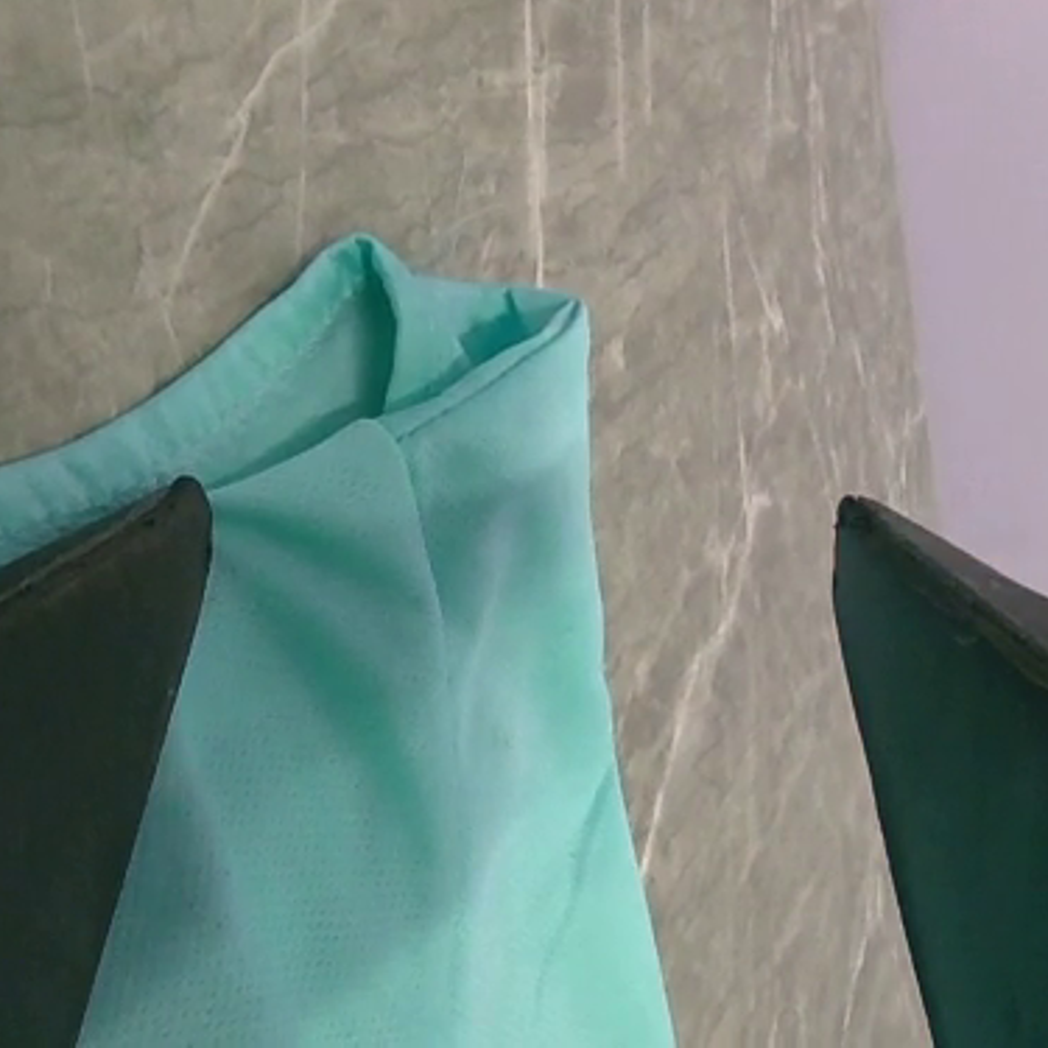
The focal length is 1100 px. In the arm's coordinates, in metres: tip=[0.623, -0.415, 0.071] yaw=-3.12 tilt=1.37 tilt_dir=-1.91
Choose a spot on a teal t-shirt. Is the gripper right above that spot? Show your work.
Teal t-shirt: at (423, 769)
Spot straight below the gripper: (347, 527)
Offset right in the picture ≈ 0.020 m
Offset up in the picture ≈ -0.035 m
Picture right, in the arm's axes = (cos(yaw), sin(yaw)) = (cos(-3.12), sin(-3.12)) = (-1.000, -0.022)
Picture up, in the arm's axes = (-sin(yaw), cos(yaw)) = (0.022, -1.000)
Move = offset right × picture right + offset up × picture up = 0.020 × (-1.000, -0.022) + (-0.035) × (0.022, -1.000) = (-0.021, 0.035) m
Target = tip + move = (0.623, -0.415) + (-0.021, 0.035) = (0.602, -0.380) m
Length of the move = √((-0.021)² + 0.035²) = 0.041 m
Lined up (within 0.02 m)? 0.041 ≥ 0.02, so no
